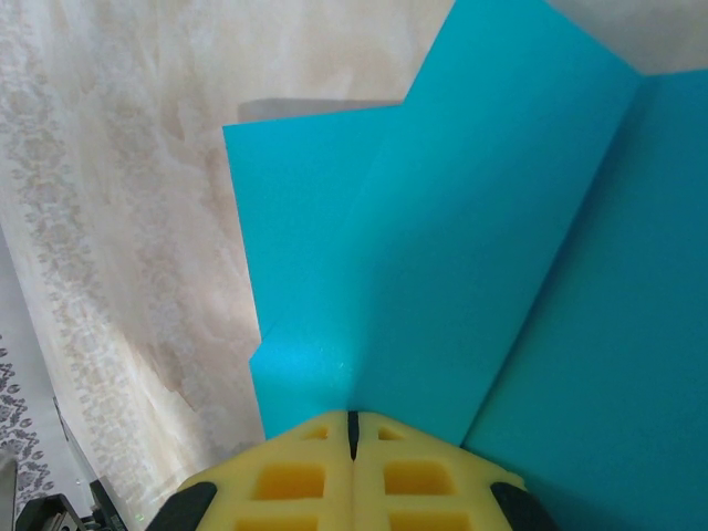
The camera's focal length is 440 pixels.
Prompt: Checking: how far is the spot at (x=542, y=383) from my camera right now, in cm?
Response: Somewhere near 6.4 centimeters.

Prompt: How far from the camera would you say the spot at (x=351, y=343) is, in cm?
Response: I'd say 9.0 centimeters.

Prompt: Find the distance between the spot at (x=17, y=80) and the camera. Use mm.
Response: Maybe 249 millimeters.

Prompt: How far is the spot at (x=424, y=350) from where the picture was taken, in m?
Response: The spot at (x=424, y=350) sits about 0.077 meters away.

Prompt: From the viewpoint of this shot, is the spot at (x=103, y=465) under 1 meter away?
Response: yep

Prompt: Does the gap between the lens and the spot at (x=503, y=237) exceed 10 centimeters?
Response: nope

